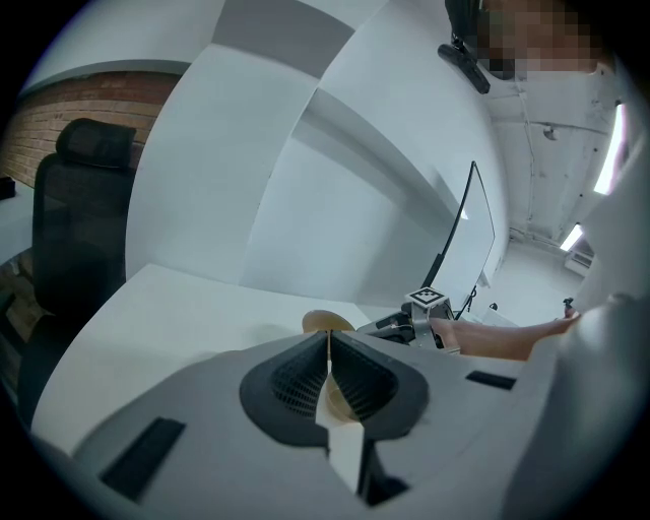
The spot at [398, 290] and the spot at [404, 138] differ in depth, and the closer of them is the spot at [404, 138].
The z-distance from the camera to the spot at [237, 226] is 15.6 inches.
In camera coordinates, the spot at [301, 236] has a depth of 26.4 inches.
The camera depth at the spot at [364, 122] is 18.2 inches.
By my estimate, the spot at [228, 165] is 13.1 inches from the camera.
The spot at [352, 317] lies at roughly 22.4 inches from the camera.
Measured in 3D, the distance from the spot at [301, 236] to the spot at [352, 317] is 15.9 inches.
